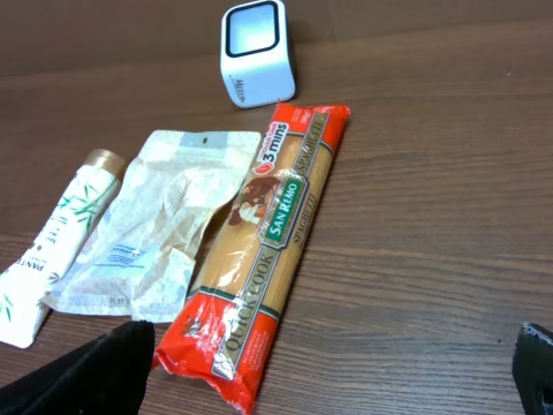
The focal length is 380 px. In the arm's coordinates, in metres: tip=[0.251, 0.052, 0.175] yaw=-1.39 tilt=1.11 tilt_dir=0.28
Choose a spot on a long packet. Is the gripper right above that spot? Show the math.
Long packet: at (217, 340)
Spot straight below the gripper: below the image
Error right in the image ≈ -0.113 m
Error up in the image ≈ 0.057 m
Image right, in the arm's axes = (cos(yaw), sin(yaw)) = (cos(-1.39), sin(-1.39)) = (0.180, -0.984)
Image up, in the arm's axes = (-sin(yaw), cos(yaw)) = (0.984, 0.180)
Move = error right × image right + error up × image up = -0.113 × (0.180, -0.984) + 0.057 × (0.984, 0.180) = (0.036, 0.121) m
Target = tip + move = (0.251, 0.052) + (0.036, 0.121) = (0.287, 0.173) m
Distance to move = √(0.036² + 0.121²) = 0.126 m
Lined up (within 0.02 m)? 0.126 ≥ 0.02, so no
